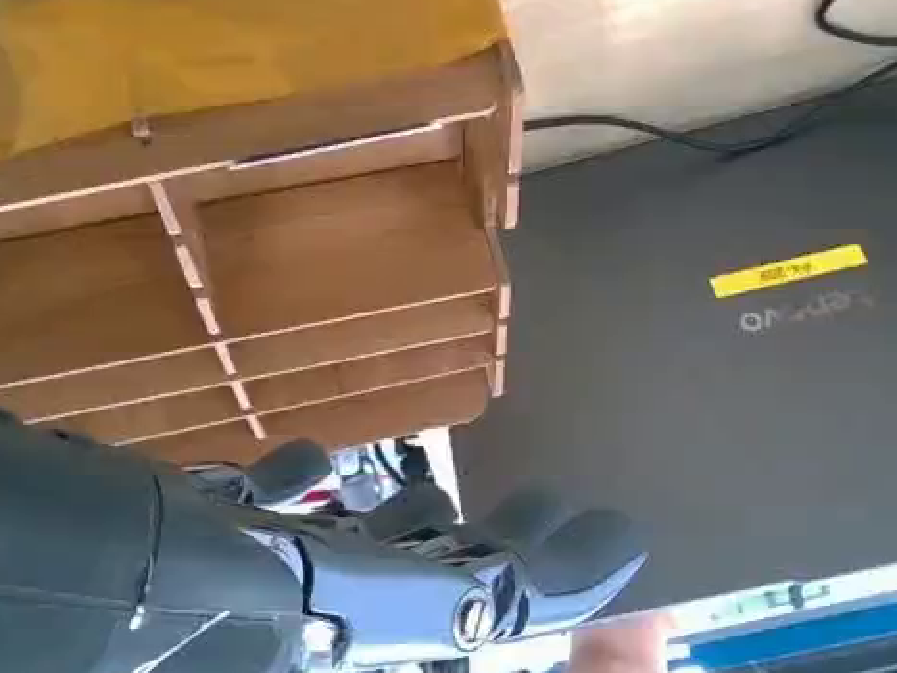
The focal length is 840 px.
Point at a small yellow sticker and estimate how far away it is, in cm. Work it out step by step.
Location: (844, 256)
Opposite edges: (713, 288), (863, 253)
Size in pixels = √((863 − 713)² + (288 − 253)²) = 154 px
Real size ≈ 7.7 cm
Distance from the camera = focal length × real size ÷ size in pixels = 840 × 7.7 ÷ 154 = 42.0 cm
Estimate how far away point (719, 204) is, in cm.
45.9
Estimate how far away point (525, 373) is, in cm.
42.9
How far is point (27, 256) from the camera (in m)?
0.31
